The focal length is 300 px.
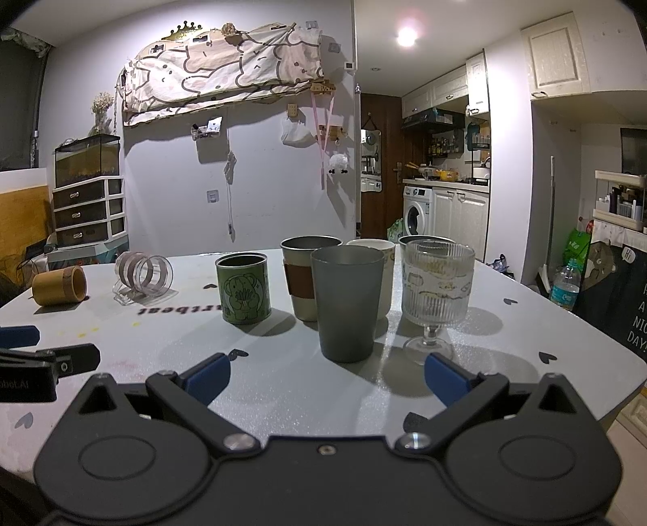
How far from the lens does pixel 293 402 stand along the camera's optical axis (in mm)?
250

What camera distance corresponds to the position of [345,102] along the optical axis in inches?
46.46

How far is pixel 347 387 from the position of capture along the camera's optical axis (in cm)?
27.1

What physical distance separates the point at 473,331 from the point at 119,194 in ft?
4.741

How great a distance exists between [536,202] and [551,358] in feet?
5.132

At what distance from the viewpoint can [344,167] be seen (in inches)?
49.29

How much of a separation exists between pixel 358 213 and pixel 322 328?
1142 mm

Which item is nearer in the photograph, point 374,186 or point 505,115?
point 505,115

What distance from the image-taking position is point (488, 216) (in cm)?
185.2

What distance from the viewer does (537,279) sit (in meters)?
1.555

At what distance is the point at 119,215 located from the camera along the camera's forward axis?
1113 mm

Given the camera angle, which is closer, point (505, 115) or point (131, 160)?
point (131, 160)

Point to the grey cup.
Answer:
[347, 304]

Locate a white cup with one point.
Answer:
[387,287]

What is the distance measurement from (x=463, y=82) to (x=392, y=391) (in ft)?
8.408

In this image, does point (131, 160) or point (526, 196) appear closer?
point (131, 160)

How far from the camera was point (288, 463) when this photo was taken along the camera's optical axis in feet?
0.163

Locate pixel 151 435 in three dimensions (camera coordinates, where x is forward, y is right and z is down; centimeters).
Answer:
(5.1, -3.9, 3.4)

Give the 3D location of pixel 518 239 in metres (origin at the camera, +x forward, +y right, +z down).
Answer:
(1.576, 1.152, -0.256)
